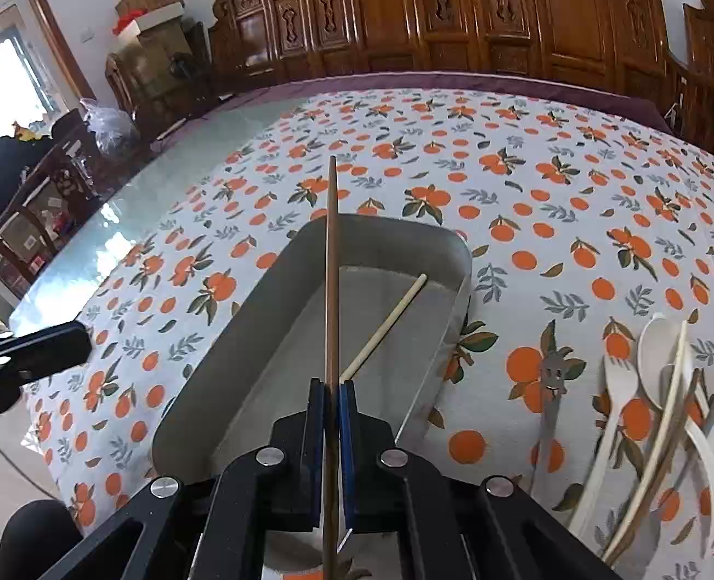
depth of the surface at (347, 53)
116.1 cm.
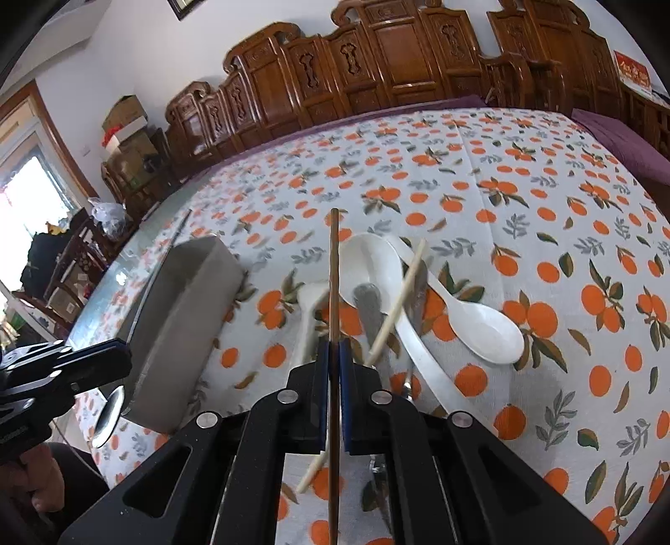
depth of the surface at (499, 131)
31.4 cm.
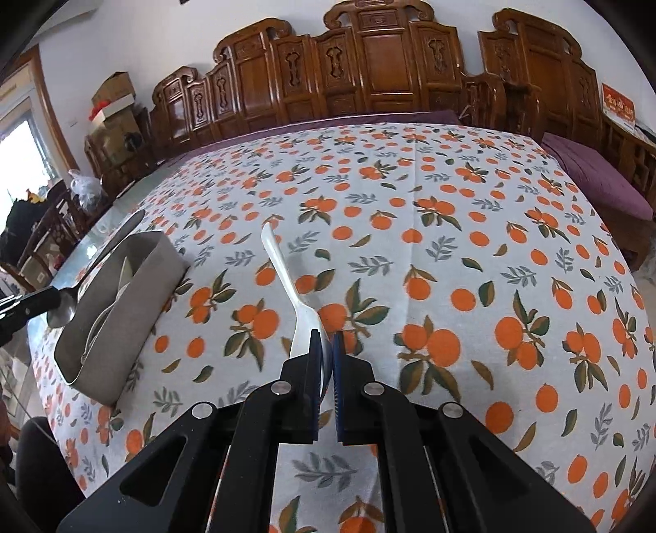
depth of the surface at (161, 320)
22.8 cm.
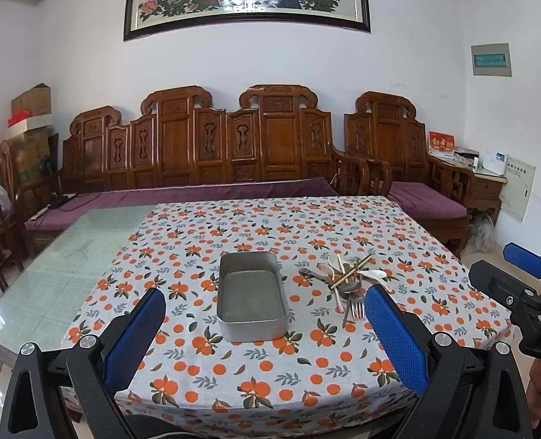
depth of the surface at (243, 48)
139.5 cm.
